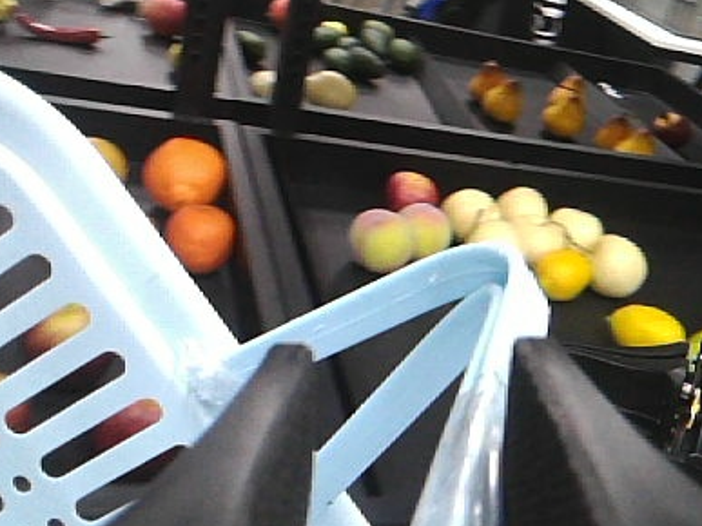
Operator: I want to know how far the surface at x=78, y=2 is from the camera. Report lengths in m. Reply in plain English.
Robot: About 1.77 meters.
Operator: I want to know how far the surface at x=652, y=327 is from the camera. Report lengths in m. Reply in plain English.
Robot: About 1.03 meters.
Operator: I want to know how far the surface at x=490, y=216 is from the camera. Report lengths in m. Reply in plain English.
Robot: About 1.18 meters.
Operator: I want to know how far the surface at x=196, y=104 is from the camera. Report lengths in m. Reply in plain English.
Robot: About 1.24 meters.
Operator: I want to know how far the surface at x=345, y=169 is from the camera. Report lengths in m. Reply in plain English.
Robot: About 1.29 meters.
Operator: I want to know how far the surface at x=459, y=115 is from the camera. Report lengths in m. Reply in plain English.
Robot: About 1.63 meters.
Operator: Tell me how far into the scene the surface at x=699, y=387 sits, measured from the camera. Report lengths in m. Reply in plain English.
Robot: The camera is 0.49 meters from the surface at x=699, y=387.
Operator: Measure the surface at x=196, y=104 to the surface at x=78, y=2, straight line. Report lengths in m. Reply in plain English.
Robot: Best guess: 0.69 meters.
